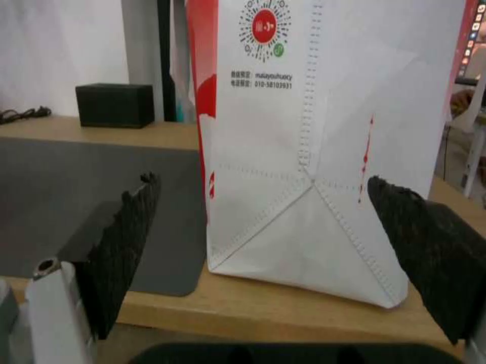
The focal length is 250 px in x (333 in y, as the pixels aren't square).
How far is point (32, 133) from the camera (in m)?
0.707
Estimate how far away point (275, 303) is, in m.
0.249
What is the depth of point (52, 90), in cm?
90.2
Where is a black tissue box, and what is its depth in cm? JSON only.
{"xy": [107, 105], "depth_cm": 76.4}
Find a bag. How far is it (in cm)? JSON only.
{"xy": [329, 89], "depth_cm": 20.3}
